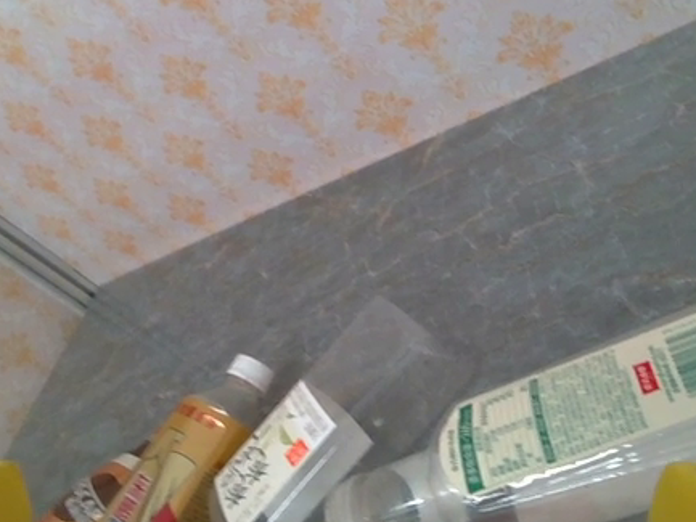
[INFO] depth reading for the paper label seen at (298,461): 13.2 inches.
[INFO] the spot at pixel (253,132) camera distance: 24.1 inches.
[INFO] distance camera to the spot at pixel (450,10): 18.6 inches.
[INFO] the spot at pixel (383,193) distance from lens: 21.5 inches.
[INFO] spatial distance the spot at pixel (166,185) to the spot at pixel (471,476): 21.4 inches.
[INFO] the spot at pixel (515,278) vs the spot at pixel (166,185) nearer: The spot at pixel (515,278).
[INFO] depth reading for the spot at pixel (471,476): 9.9 inches.
